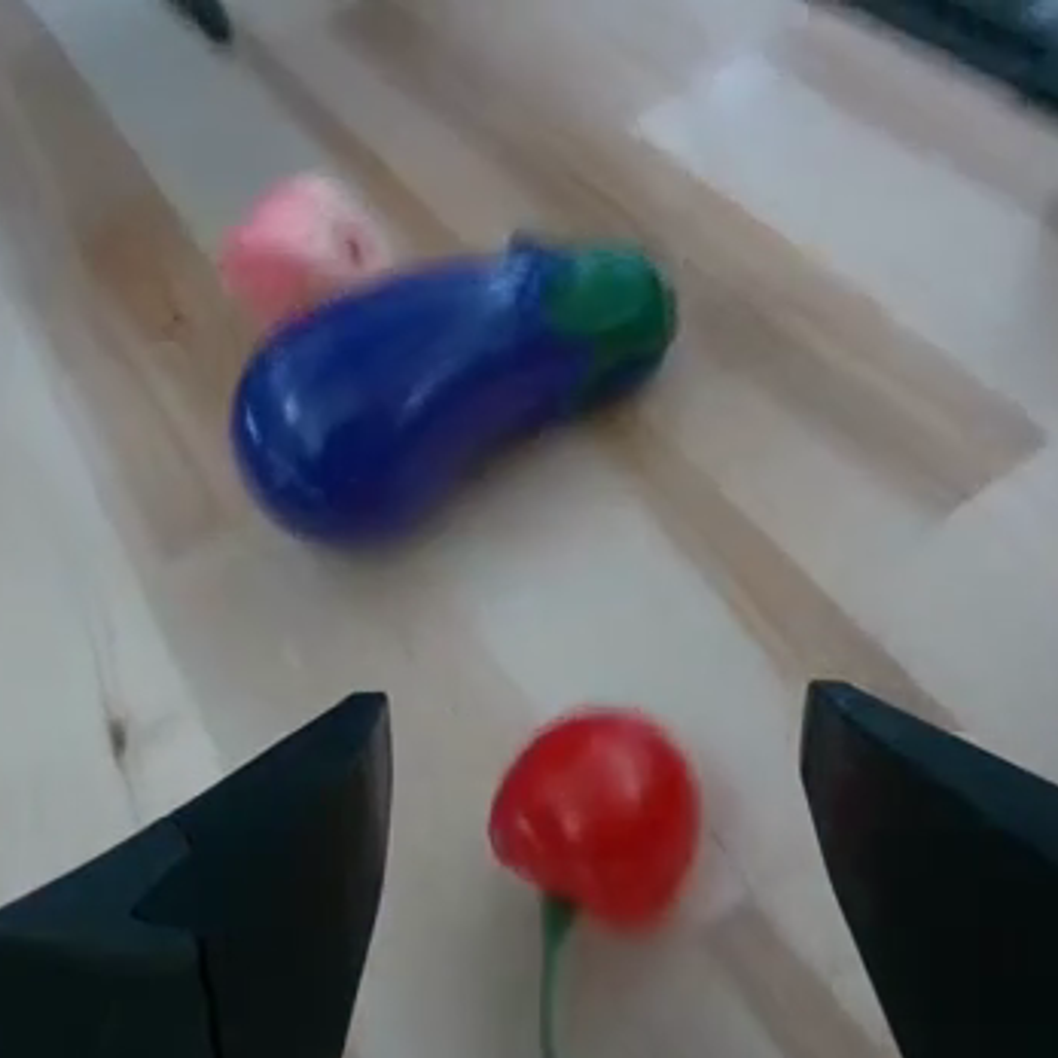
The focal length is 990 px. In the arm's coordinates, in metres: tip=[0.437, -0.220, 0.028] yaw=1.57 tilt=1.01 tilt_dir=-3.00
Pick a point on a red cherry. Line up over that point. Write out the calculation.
Red cherry: at (596, 815)
Going straight down, the gripper lands at: (608, 774)
Offset right in the picture ≈ -0.002 m
Offset up in the picture ≈ -0.004 m
Picture right, in the arm's axes = (cos(yaw), sin(yaw)) = (cos(1.57), sin(1.57)) = (0.001, 1.000)
Picture up, in the arm's axes = (-sin(yaw), cos(yaw)) = (-1.000, 0.001)
Move = offset right · picture right + offset up · picture up = -0.002 · (0.001, 1.000) + (-0.004) · (-1.000, 0.001) = (0.004, -0.002) m
New position = tip + move = (0.437, -0.220) + (0.004, -0.002) = (0.441, -0.222) m
Length of the move = √(0.004² + (-0.002)²) = 0.004 m
Lined up to begin with (within 0.02 m)? 0.004 < 0.02, so yes
